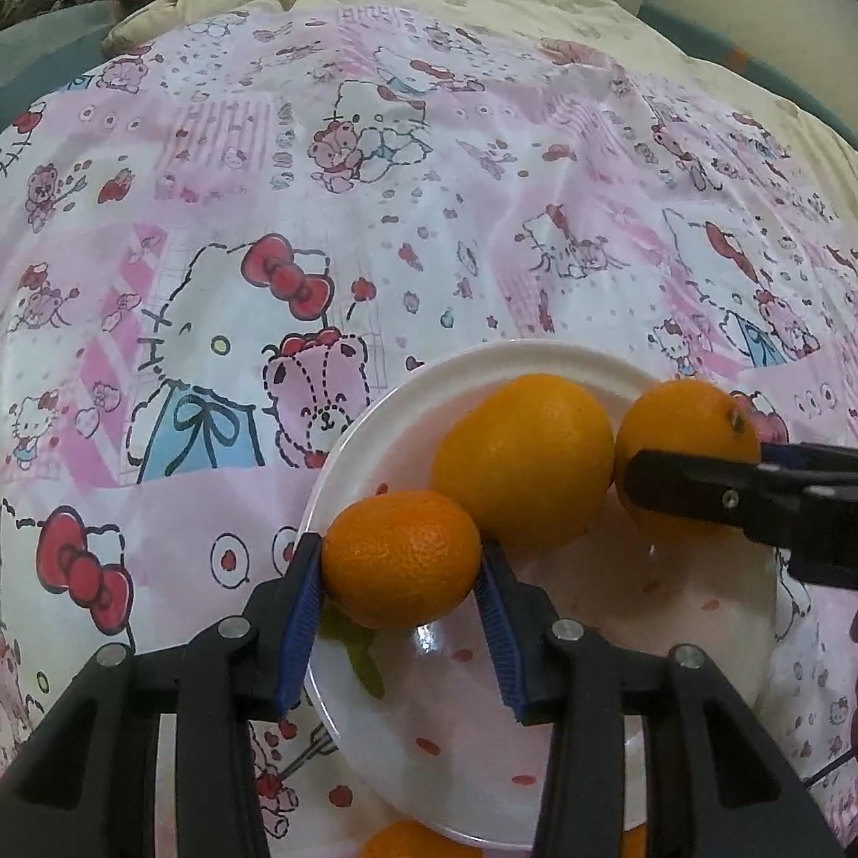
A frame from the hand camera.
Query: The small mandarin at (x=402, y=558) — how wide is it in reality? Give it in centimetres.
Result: Just about 4.1 cm.
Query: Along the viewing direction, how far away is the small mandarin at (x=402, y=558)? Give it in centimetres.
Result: Roughly 9.6 cm from the viewpoint.
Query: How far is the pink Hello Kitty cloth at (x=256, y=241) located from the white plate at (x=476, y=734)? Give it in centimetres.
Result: Estimated: 24.3 cm.
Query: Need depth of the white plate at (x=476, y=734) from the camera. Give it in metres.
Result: About 0.121 m from the camera.
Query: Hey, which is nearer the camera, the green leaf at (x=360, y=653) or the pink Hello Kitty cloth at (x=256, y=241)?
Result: Going with the green leaf.
